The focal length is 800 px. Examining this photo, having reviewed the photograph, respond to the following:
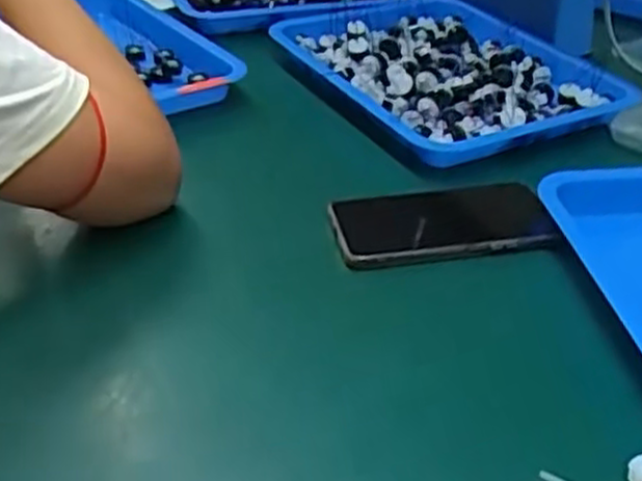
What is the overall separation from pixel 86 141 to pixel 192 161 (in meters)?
0.159

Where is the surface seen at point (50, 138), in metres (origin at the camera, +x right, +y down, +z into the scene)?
(-0.164, -0.062, 0.490)

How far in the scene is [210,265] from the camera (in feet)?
1.850

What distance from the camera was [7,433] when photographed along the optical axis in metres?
0.452

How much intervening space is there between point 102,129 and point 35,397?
17.1cm

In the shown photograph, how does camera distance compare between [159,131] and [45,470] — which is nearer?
[45,470]

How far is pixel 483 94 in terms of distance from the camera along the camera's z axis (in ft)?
2.345

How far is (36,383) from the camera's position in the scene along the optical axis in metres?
0.481

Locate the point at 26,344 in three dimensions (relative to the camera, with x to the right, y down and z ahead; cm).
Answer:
(-17.9, 6.3, 50.1)

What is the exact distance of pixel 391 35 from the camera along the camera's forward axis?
0.836 meters

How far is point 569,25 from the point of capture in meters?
0.871

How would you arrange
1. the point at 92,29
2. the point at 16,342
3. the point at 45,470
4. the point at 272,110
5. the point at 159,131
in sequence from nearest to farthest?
the point at 45,470 → the point at 16,342 → the point at 159,131 → the point at 92,29 → the point at 272,110

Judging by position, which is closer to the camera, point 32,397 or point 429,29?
point 32,397

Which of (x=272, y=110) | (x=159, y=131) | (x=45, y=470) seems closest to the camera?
(x=45, y=470)

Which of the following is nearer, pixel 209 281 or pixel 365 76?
pixel 209 281

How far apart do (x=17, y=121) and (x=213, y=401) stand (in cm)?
20.0

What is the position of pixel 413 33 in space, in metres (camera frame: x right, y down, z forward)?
(0.102, -0.228, 0.862)

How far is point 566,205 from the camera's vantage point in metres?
0.582

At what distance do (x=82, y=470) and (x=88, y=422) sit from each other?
0.102ft

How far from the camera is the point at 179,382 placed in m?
0.485

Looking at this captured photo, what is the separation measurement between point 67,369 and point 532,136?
1.400ft

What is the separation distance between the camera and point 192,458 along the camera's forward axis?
0.443m
